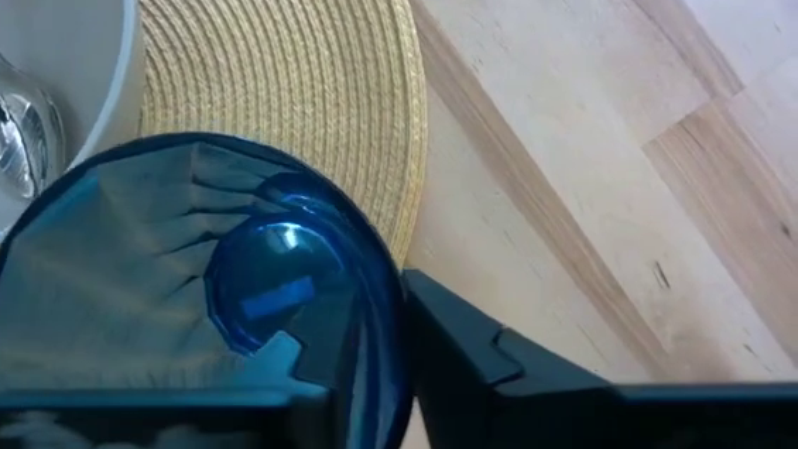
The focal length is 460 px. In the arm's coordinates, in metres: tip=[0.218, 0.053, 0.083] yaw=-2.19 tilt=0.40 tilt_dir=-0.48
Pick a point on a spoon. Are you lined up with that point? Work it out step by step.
Spoon: pixel (24, 127)
Going straight down, the gripper lands at: (388, 294)
Offset right in the image ≈ -0.147 m
Offset up in the image ≈ 0.057 m
Image right, in the arm's axes = (cos(yaw), sin(yaw)) = (cos(-2.19), sin(-2.19)) = (-0.580, -0.814)
Image up, in the arm's axes = (-sin(yaw), cos(yaw)) = (0.814, -0.580)
Move = offset right × image right + offset up × image up = -0.147 × (-0.580, -0.814) + 0.057 × (0.814, -0.580) = (0.132, 0.087) m
New position = tip + move = (0.218, 0.053) + (0.132, 0.087) = (0.350, 0.140) m
Distance to move = √(0.132² + 0.087²) = 0.158 m
Lined up (within 0.02 m)? 0.158 ≥ 0.02, so no
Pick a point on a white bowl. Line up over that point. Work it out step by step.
White bowl: pixel (55, 9)
Going straight down, the gripper lands at: (388, 294)
Offset right in the image ≈ -0.142 m
Offset up in the image ≈ 0.111 m
Image right, in the arm's axes = (cos(yaw), sin(yaw)) = (cos(-2.19), sin(-2.19)) = (-0.580, -0.814)
Image up, in the arm's axes = (-sin(yaw), cos(yaw)) = (0.814, -0.580)
Move = offset right × image right + offset up × image up = -0.142 × (-0.580, -0.814) + 0.111 × (0.814, -0.580) = (0.173, 0.051) m
New position = tip + move = (0.218, 0.053) + (0.173, 0.051) = (0.391, 0.104) m
Distance to move = √(0.173² + 0.051²) = 0.180 m
Already lined up (within 0.02 m)? 0.180 ≥ 0.02, so no
